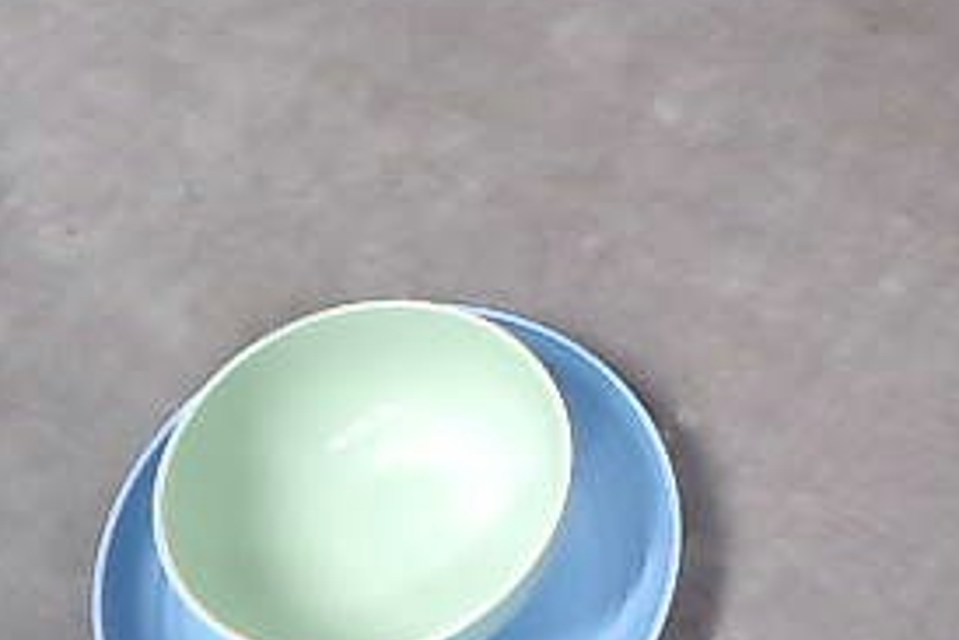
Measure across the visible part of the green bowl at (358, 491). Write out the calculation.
True size ≈ 13.3 cm
Opposite edges: (155, 487), (568, 487)
Size in pixels = 568 - 155 = 413 px
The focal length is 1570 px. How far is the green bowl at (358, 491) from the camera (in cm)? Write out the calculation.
Depth = focal length * true size / size in pixels = 1570 * 13.3 / 413 = 50.6 cm
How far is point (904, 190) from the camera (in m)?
0.588
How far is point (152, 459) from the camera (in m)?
0.570
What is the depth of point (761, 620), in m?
0.511
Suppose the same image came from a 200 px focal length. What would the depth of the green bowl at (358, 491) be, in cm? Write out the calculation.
Depth = focal length * true size / size in pixels = 200 * 13.3 / 413 = 6.4 cm
